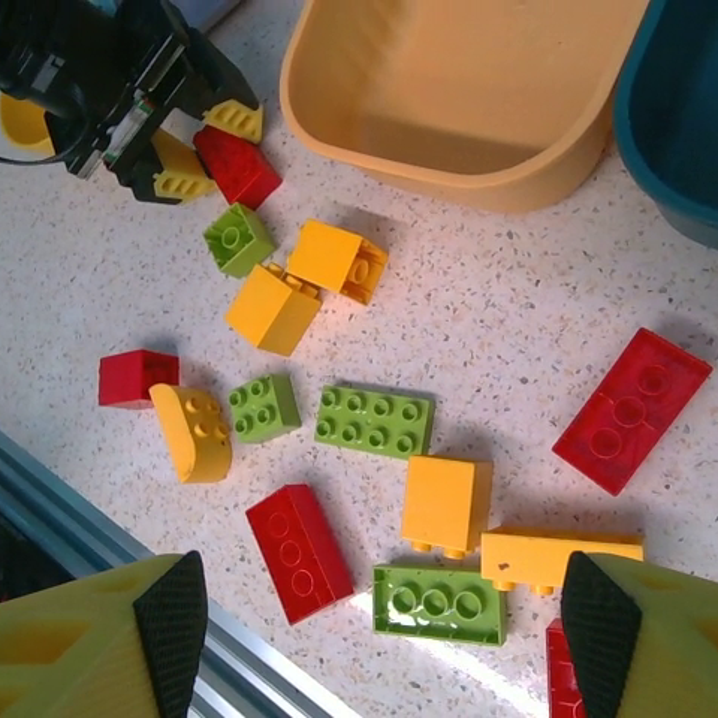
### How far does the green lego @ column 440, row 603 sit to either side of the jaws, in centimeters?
About 2.9 cm to the right, I think.

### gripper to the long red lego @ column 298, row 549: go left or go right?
The answer is left.

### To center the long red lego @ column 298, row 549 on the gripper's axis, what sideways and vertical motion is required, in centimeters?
You'd move 4.1 cm to the left and 14.5 cm down.

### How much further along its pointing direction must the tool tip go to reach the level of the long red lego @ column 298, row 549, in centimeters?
Looks like 15.8 cm.

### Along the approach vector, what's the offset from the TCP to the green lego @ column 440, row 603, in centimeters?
About 13.0 cm along the axis.

